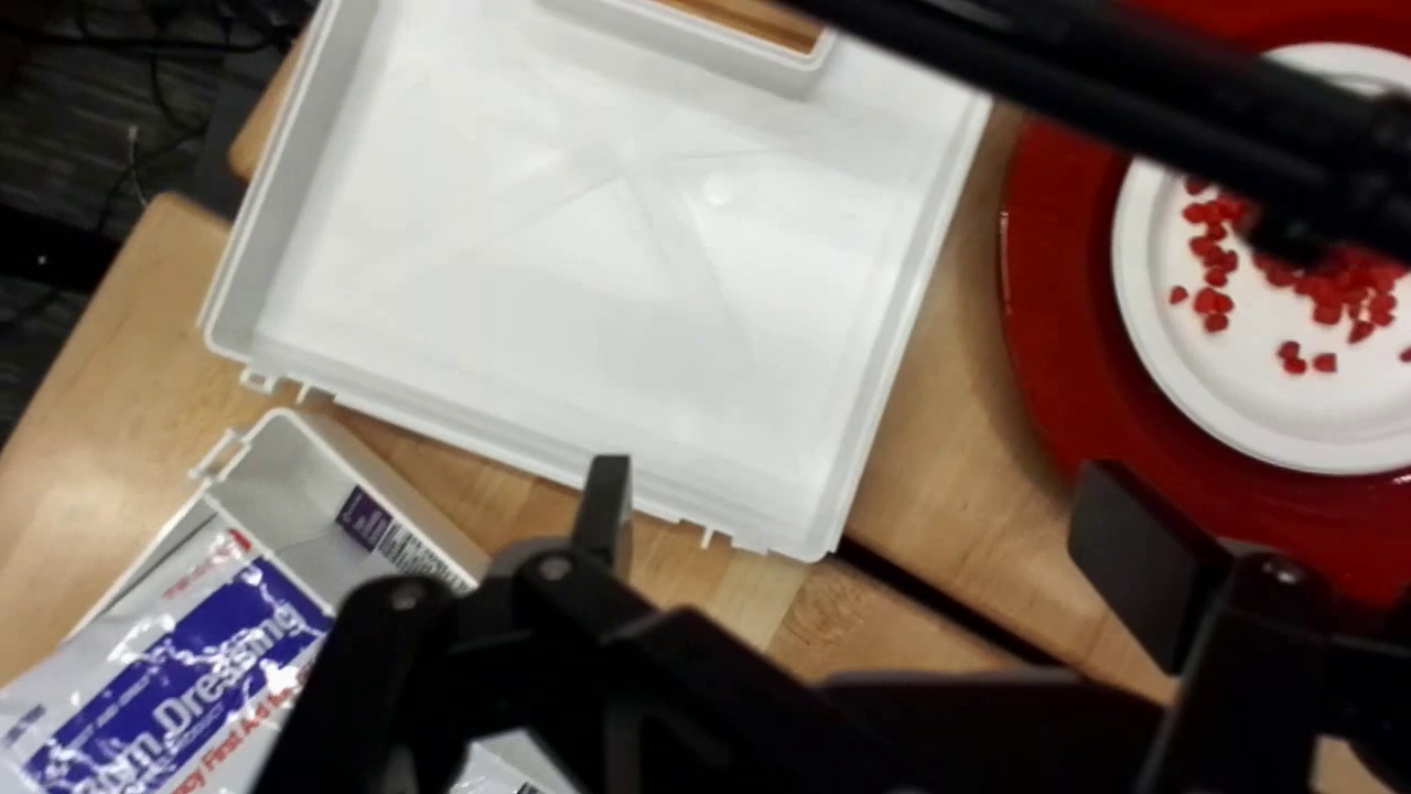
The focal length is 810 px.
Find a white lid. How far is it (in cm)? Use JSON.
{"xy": [617, 266], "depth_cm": 30.7}
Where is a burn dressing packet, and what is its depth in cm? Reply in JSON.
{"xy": [167, 673], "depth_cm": 25.9}
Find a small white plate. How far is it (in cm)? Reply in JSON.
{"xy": [1167, 364], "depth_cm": 28.9}
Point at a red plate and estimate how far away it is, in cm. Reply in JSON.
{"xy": [1053, 341], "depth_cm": 28.8}
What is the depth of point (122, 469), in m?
0.308
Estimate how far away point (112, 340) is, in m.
0.314
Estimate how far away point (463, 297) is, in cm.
30.7
